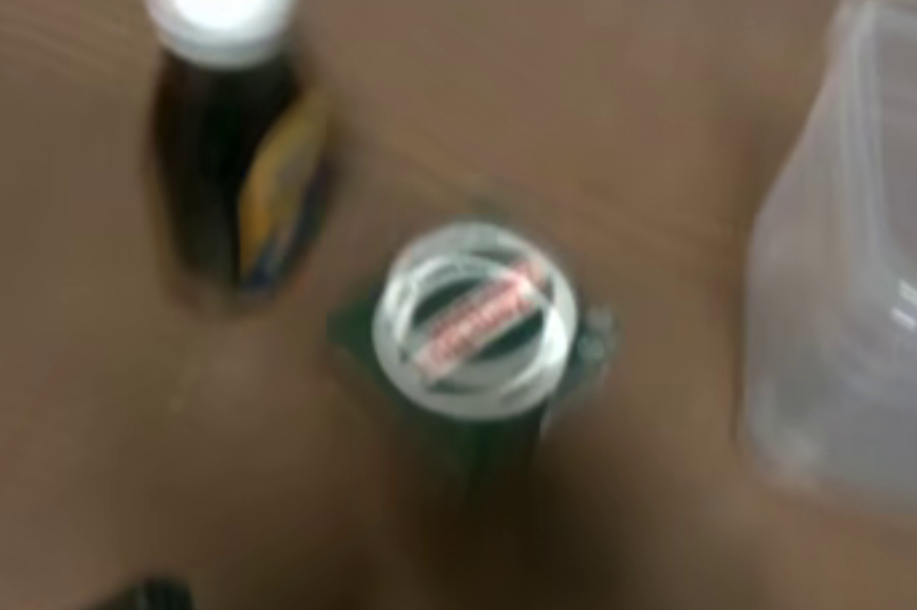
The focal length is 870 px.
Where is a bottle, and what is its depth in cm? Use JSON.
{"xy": [241, 167], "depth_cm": 22.1}
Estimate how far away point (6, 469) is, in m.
0.219
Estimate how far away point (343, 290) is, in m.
0.275
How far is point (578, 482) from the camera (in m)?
0.259
